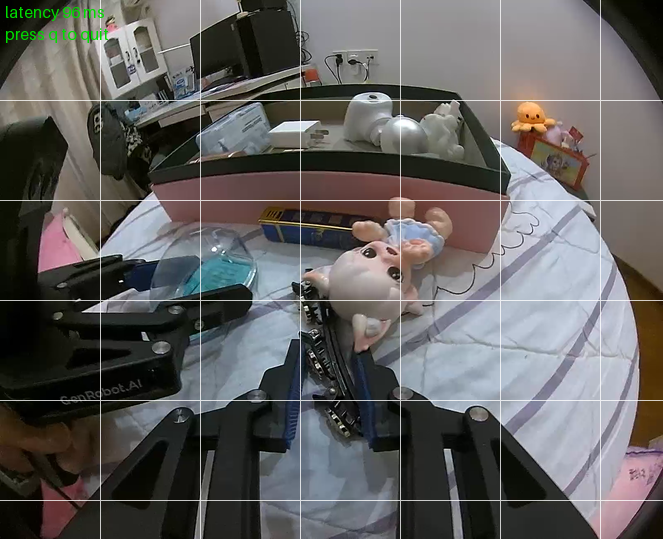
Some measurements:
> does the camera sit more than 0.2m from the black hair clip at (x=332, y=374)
No
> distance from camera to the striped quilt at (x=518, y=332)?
It's roughly 0.11m from the lens.
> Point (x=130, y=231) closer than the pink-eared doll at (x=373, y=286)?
No
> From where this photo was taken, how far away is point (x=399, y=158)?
Maybe 0.12m.
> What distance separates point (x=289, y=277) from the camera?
I'd say 0.15m.
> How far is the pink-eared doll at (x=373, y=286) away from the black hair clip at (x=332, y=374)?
Roughly 0.04m.
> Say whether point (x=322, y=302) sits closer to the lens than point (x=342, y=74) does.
Yes
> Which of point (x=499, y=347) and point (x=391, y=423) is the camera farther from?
Point (x=499, y=347) is more distant.
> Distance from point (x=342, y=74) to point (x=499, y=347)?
I'd say 1.44m.
